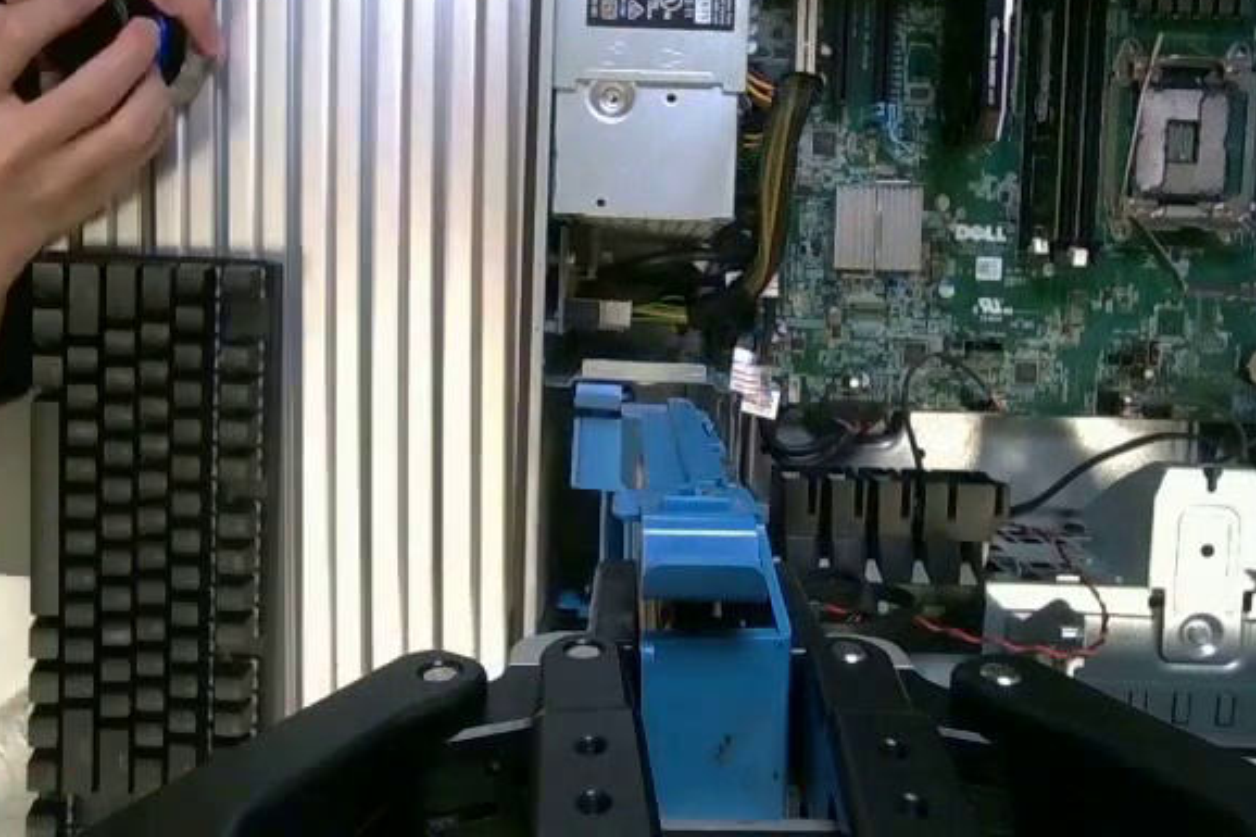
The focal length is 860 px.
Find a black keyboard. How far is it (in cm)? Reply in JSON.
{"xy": [157, 407], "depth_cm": 43.6}
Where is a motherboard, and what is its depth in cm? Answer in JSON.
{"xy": [1059, 20], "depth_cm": 42.6}
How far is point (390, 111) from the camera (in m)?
0.465
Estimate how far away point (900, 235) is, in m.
0.431
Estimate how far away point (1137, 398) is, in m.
0.441
